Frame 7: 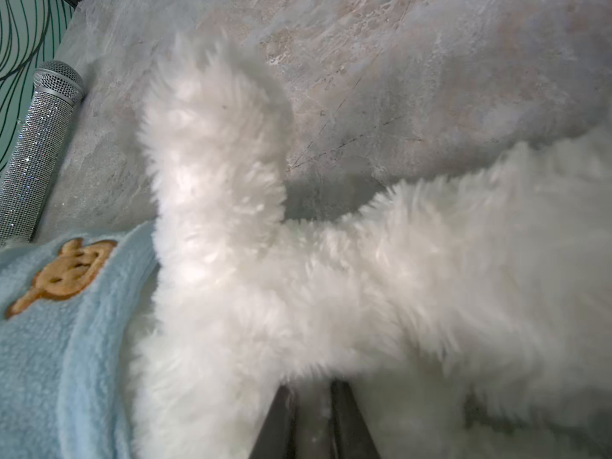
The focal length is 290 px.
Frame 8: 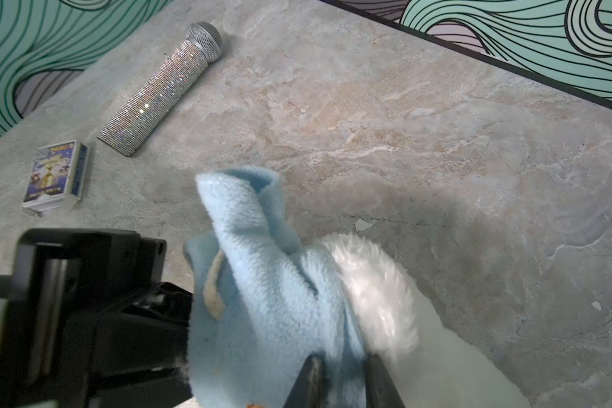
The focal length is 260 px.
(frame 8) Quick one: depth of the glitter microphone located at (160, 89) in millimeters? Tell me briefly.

Around 364mm.

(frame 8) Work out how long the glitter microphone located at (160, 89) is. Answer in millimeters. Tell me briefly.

About 225mm.

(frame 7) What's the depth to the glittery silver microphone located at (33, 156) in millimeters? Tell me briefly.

About 348mm from the camera.

